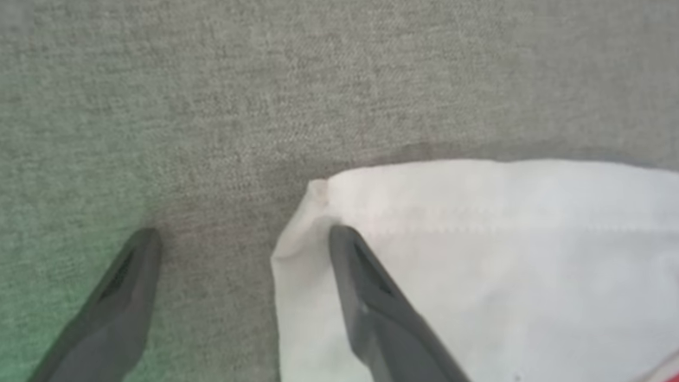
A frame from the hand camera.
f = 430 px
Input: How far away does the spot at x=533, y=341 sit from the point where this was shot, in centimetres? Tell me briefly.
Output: Along the camera's viewing axis, the spot at x=533, y=341 is 13.3 centimetres out.
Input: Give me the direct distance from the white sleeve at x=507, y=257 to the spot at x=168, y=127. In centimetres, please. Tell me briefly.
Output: The Euclidean distance from the white sleeve at x=507, y=257 to the spot at x=168, y=127 measures 9.9 centimetres.
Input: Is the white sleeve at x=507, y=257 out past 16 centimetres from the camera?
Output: no
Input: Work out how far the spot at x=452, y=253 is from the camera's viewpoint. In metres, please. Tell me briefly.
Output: In this image, the depth of the spot at x=452, y=253 is roughly 0.124 metres.
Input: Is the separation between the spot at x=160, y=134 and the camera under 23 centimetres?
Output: yes
